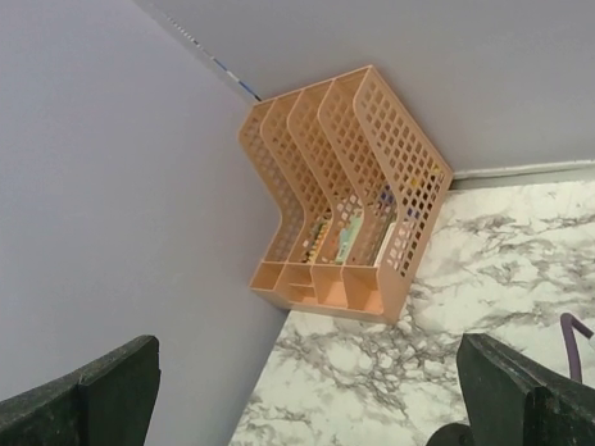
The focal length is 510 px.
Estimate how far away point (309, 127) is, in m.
0.900
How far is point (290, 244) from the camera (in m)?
1.072
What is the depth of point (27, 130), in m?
0.755
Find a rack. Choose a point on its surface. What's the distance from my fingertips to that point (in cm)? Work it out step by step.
Where the fingertips would meet: pixel (308, 341), depth ≈ 14.9 cm
Rack: pixel (353, 174), depth ≈ 87.2 cm
Forward = object depth − fingertip depth = 87.2 − 14.9 = 72.3 cm
Right of the fingertips ≈ 4.4 cm
Down from the fingertips ≈ -19.8 cm
Distance = √(forward² + right² + down²) = √(72.3² + 4.4² + (-19.8)²) = 75.1 cm
